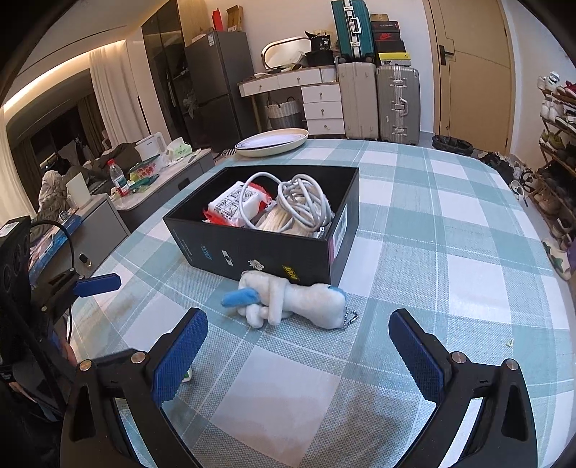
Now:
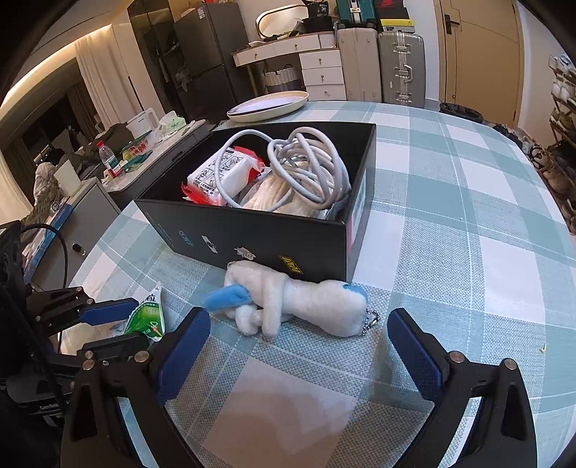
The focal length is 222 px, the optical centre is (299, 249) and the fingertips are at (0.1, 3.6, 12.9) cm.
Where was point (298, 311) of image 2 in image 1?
[295, 308]
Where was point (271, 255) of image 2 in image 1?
[276, 265]
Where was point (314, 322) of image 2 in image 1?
[307, 316]
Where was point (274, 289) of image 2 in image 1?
[278, 289]
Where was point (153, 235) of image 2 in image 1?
[170, 251]
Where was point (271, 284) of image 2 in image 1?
[276, 286]
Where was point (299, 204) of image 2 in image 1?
[298, 229]
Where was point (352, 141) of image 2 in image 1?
[339, 182]
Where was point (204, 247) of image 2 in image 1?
[222, 260]
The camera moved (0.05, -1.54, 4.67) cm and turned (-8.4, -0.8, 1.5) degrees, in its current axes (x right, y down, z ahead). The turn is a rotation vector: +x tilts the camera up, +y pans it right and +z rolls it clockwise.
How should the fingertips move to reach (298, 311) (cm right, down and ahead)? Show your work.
Same point in image 1: (295, 308)
Lens distortion: small
Corrected for the turn = (295, 308) rotated by (8.4, 0.8, -1.5) degrees = (299, 274)
Parallax in y = 274 - 311 = -37 px
Pixels from centre = 274 - 249 = 25 px
Depth = (focal length * move down - pixels from centre * move ahead) / parallax = (222 * (-1.54) - 25 * 4.67) / (-37) = (-341.88 - 116.75) / (-37) = -458.63 / (-37) = 12.4 cm
Right of the camera = (x - centre x) * depth / focal length = (298 - 299) * 12.4 / 222 = -0.1 cm
Down from the camera = (y - centre y) * depth / focal length = (311 - 249) * 12.4 / 222 = 3.5 cm
From the fingertips = (right, down, depth) - fingertips = (-0.1, 3.5, 12.4) - (0.1, 3.6, 12.9) = (-0.2, -0.1, -0.5) cm
If I closed now, would that point be between the fingertips? yes
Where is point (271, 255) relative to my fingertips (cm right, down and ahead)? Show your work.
Same point in image 1: (276, 265)
Lens distortion: small
Corrected for the turn = (276, 265) rotated by (8.4, 0.8, -1.5) degrees = (279, 233)
Parallax in y = 233 - 255 = -22 px
Pixels from centre = 233 - 249 = -16 px
Depth = (focal length * move down - pixels from centre * move ahead) / parallax = (222 * (-1.54) - (-16) * 4.67) / (-22) = (-341.88 - (-74.72)) / (-22) = -267.16 / (-22) = 12.1 cm
Right of the camera = (x - centre x) * depth / focal length = (271 - 299) * 12.1 / 222 = -1.5 cm
Down from the camera = (y - centre y) * depth / focal length = (255 - 249) * 12.1 / 222 = 0.3 cm
From the fingertips = (right, down, depth) - fingertips = (-1.5, 0.3, 12.1) - (0.1, 3.6, 12.9) = (-1.6, -3.3, -0.8) cm
If I closed now, would that point be between the fingertips? no
